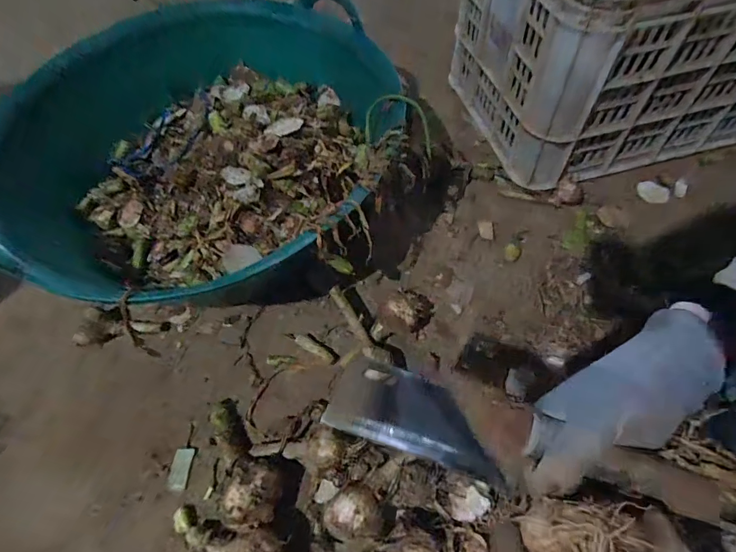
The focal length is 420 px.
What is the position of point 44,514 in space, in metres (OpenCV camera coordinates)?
(-0.362, 0.267, 0.476)

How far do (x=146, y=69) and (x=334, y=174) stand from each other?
0.438 meters

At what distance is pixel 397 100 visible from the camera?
1.721 ft

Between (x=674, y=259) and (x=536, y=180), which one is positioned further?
(x=536, y=180)

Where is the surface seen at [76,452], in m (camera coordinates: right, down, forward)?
(-0.349, 0.211, 0.509)

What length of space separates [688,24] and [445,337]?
438mm

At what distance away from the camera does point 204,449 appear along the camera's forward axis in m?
0.503

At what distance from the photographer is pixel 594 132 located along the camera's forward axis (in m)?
0.563

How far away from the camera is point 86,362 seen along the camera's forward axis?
0.562m

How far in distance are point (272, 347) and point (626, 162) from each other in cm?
58.9

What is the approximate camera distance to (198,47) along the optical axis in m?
0.738

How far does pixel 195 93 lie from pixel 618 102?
64.3 cm

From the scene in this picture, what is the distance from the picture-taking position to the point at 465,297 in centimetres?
57.2

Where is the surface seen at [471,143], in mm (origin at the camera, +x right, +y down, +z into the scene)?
(179, -228, 721)

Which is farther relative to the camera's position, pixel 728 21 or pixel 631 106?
pixel 631 106

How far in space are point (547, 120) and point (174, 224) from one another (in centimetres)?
51.9

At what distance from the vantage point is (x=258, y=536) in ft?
1.337

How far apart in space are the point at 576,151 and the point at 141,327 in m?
0.648

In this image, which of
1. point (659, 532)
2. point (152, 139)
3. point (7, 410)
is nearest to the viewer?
point (659, 532)

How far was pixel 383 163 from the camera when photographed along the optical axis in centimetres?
47.0

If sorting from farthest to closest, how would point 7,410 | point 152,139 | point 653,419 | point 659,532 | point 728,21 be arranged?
point 152,139 > point 7,410 > point 728,21 > point 653,419 > point 659,532

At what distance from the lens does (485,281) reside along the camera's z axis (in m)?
0.582

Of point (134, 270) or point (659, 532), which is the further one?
point (134, 270)
